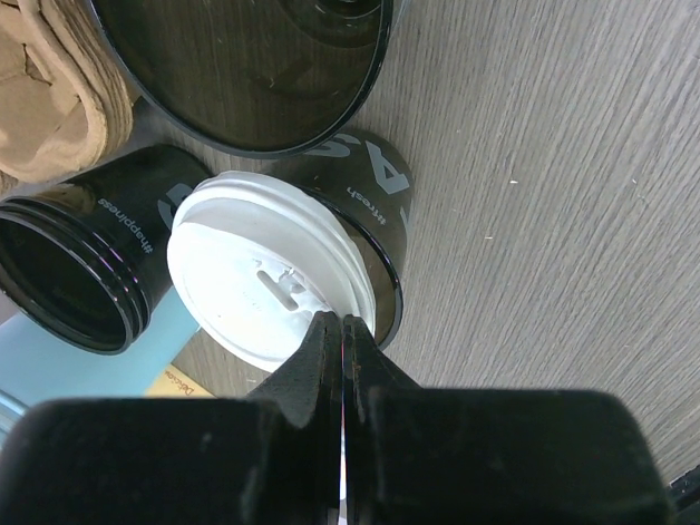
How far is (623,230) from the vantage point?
8.05 inches

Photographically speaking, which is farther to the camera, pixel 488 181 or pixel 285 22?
pixel 488 181

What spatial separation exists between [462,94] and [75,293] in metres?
0.235

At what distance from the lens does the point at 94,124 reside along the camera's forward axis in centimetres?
19.3

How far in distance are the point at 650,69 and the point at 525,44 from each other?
0.047 metres

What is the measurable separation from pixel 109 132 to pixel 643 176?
0.782ft

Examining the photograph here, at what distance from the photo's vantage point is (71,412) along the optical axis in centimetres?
3.3

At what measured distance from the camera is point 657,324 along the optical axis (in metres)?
0.229

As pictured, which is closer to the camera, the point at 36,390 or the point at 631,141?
the point at 631,141

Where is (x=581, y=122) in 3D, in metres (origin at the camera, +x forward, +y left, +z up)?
(0.183, -0.097, 0.059)

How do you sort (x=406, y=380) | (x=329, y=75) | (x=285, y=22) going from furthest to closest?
(x=285, y=22) > (x=329, y=75) > (x=406, y=380)

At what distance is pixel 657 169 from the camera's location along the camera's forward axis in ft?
0.603

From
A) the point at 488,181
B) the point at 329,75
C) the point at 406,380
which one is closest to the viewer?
the point at 406,380

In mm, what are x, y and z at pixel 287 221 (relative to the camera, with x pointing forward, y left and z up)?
(138, 20, 13)

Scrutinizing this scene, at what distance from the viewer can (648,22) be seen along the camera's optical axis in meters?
0.156

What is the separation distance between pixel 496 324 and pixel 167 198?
0.666ft

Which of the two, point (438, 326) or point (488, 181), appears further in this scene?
point (438, 326)

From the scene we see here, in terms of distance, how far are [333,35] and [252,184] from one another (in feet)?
0.297

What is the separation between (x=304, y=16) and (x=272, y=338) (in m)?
0.138

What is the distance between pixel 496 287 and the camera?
9.85 inches

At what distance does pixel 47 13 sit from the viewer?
6.80 inches

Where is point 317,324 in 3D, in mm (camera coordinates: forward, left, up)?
(127, 9, -18)

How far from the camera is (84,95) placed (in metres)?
0.184
